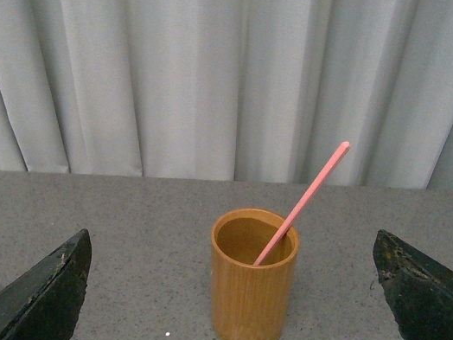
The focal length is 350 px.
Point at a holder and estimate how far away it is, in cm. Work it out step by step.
Position in the image: (254, 289)
Endpoints: (212, 280), (292, 280)
Span in the image = 292 - 212 = 80 px
Physical span ≈ 7.5 cm
Depth = focal length · physical span / span in the image = 350 · 7.5 / 80 = 32.8 cm
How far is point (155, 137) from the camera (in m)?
0.630
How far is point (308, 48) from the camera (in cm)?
51.6
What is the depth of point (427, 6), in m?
0.516
